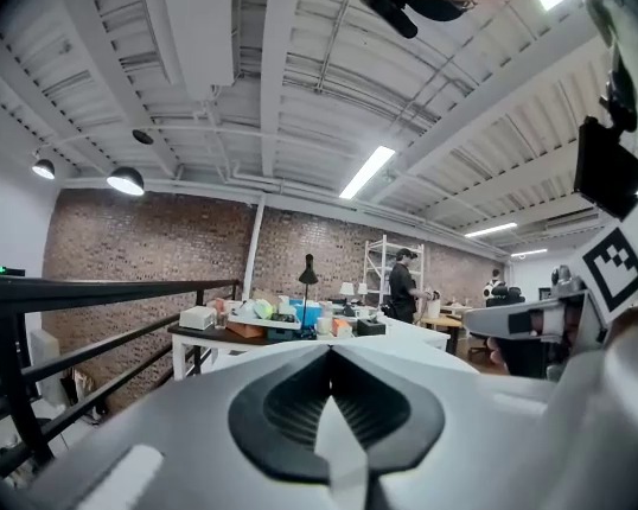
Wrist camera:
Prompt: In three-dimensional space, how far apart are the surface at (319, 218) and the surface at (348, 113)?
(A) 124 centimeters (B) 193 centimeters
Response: B

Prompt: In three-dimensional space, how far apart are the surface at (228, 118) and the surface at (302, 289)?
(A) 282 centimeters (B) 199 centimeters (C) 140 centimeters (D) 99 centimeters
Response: A

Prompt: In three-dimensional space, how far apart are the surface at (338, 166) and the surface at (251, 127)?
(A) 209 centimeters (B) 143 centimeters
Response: B

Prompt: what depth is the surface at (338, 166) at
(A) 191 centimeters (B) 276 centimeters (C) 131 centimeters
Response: B

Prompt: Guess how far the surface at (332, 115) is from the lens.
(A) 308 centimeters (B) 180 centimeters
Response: B

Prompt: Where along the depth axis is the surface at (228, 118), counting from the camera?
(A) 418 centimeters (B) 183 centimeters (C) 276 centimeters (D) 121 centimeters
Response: B

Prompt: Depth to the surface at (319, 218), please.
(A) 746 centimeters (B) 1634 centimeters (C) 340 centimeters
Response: C

